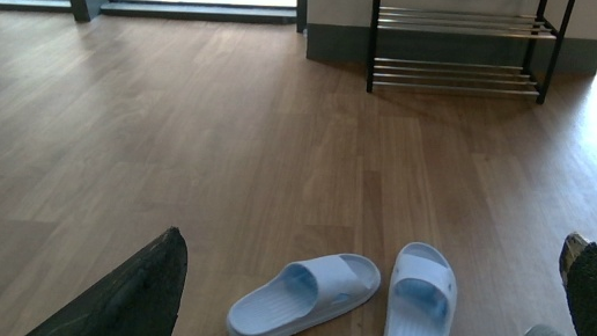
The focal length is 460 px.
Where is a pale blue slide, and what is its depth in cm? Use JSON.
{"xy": [422, 298], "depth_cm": 67.4}
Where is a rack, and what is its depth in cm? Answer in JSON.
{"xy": [509, 78], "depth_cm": 140.4}
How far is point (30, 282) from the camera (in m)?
0.702
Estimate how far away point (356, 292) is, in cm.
68.7
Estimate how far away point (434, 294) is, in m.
0.676
